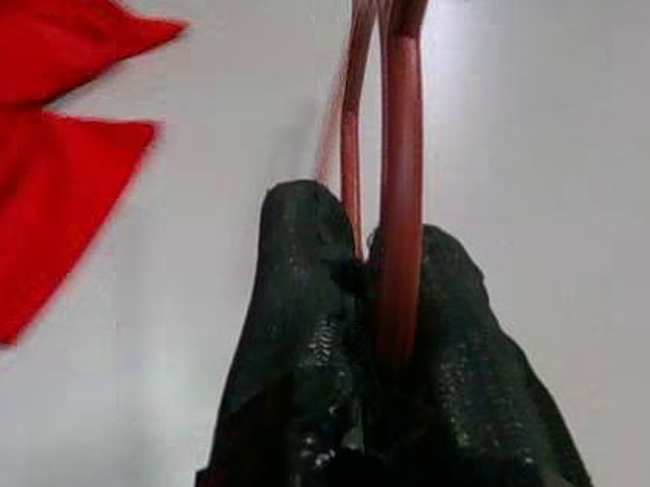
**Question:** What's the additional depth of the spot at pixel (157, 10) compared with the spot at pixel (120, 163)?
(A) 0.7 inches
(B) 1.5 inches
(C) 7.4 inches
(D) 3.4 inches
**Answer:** (C)

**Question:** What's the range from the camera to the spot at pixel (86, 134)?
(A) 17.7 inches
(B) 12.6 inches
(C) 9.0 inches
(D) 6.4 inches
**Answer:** (B)

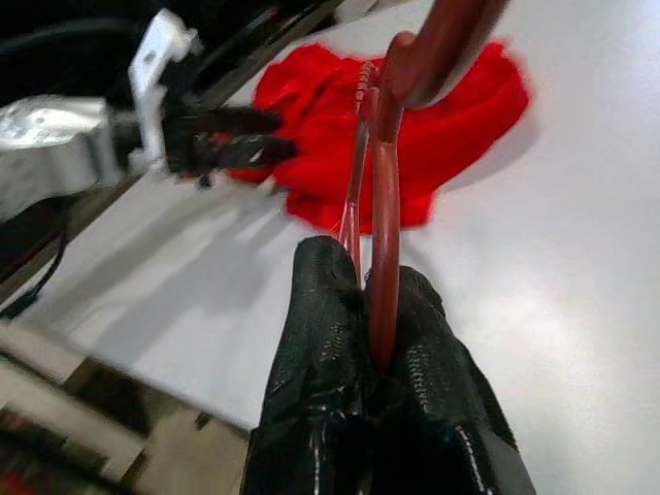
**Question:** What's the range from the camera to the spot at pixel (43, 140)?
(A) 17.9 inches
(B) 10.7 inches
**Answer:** (B)

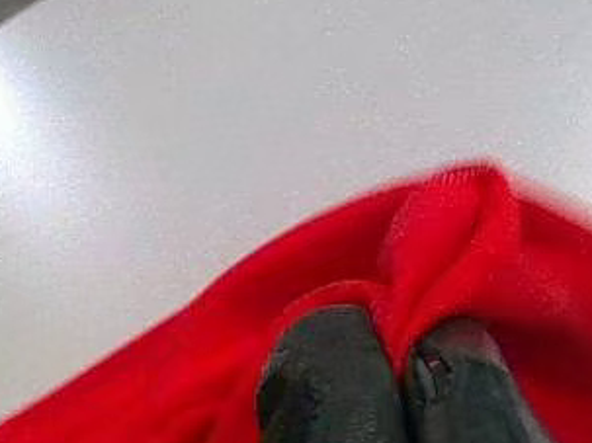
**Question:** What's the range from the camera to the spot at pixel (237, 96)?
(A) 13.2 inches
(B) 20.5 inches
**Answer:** (A)

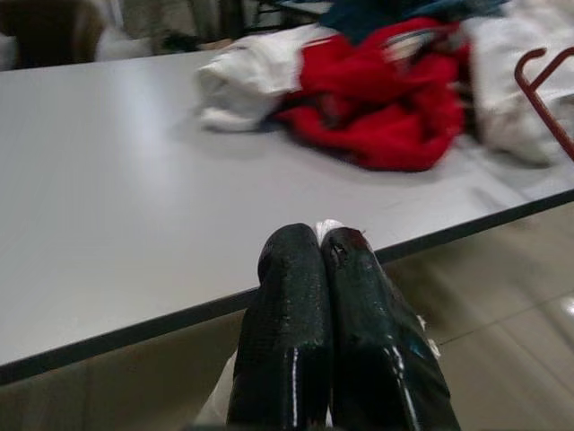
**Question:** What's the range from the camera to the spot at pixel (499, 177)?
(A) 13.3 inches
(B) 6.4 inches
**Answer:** (A)

